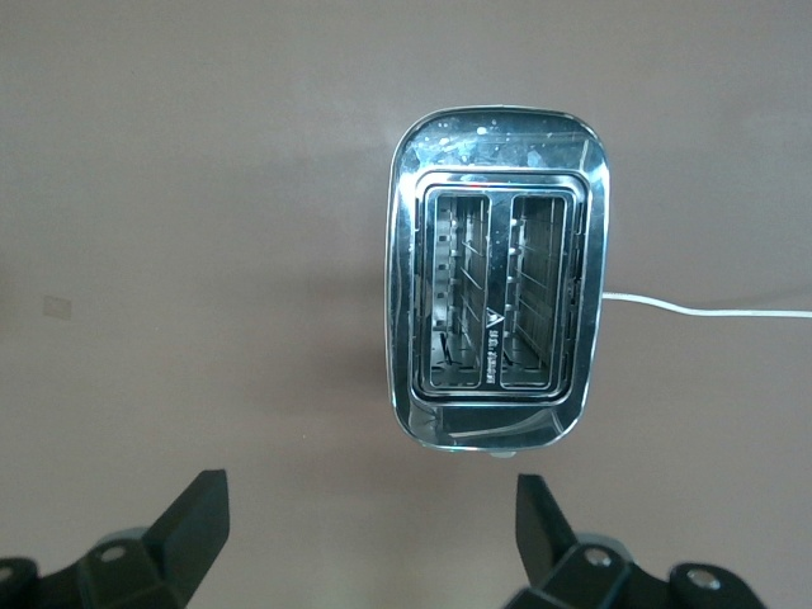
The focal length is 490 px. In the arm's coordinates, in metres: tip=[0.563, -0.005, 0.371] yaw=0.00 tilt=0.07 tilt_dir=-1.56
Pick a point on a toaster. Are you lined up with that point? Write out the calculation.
Toaster: at (499, 311)
Going straight down, the gripper lands at: (391, 339)
Offset right in the image: about 0.077 m
Offset up in the image: about 0.020 m
Image right, in the arm's axes = (cos(yaw), sin(yaw)) = (cos(0.00), sin(0.00)) = (1.000, 0.000)
Image up, in the arm's axes = (-sin(yaw), cos(yaw)) = (0.000, 1.000)
Move = offset right * image right + offset up * image up = 0.077 * (1.000, 0.000) + 0.020 * (0.000, 1.000) = (0.077, 0.020) m
Goal = tip + move = (0.563, -0.005) + (0.077, 0.020) = (0.640, 0.015) m
Distance to move = sqrt(0.077^2 + 0.020^2) = 0.080 m
Lined up (within 0.02 m)? 0.080 >= 0.02, so no
